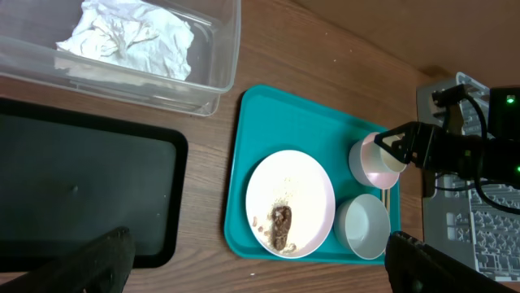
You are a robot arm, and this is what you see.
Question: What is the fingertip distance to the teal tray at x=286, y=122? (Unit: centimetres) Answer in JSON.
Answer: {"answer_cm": 43.4}

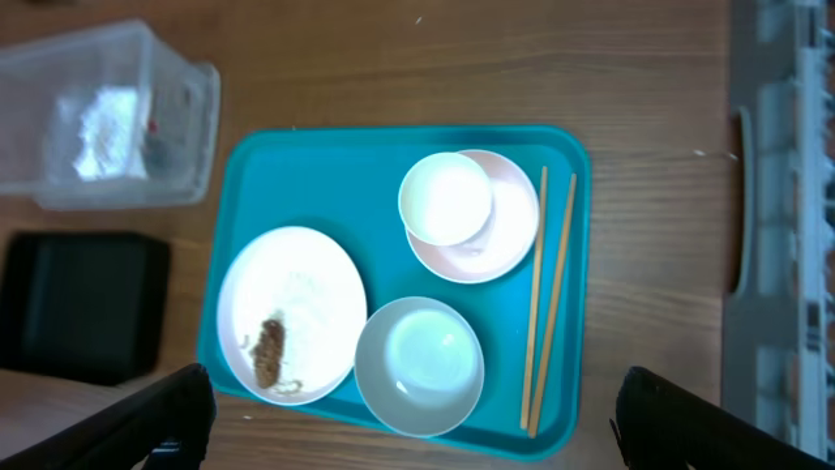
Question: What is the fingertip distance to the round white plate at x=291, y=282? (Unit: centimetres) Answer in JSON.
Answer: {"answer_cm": 40.2}

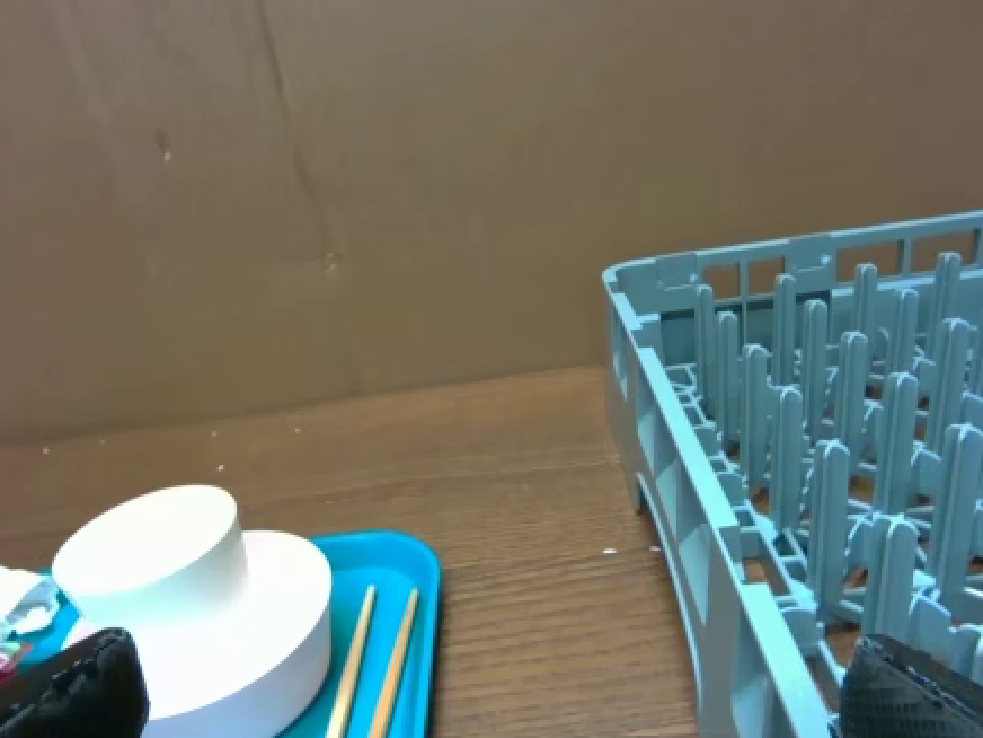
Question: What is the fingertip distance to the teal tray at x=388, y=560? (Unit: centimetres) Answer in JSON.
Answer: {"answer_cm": 32.6}

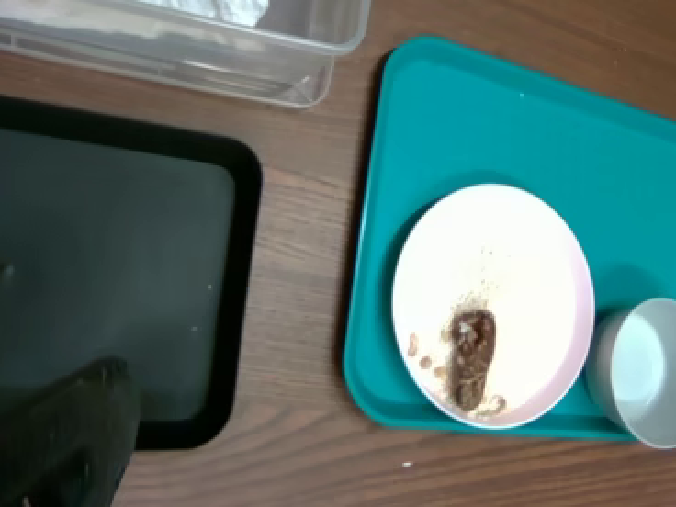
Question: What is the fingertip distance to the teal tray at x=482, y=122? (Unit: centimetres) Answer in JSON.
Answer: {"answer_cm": 43.3}

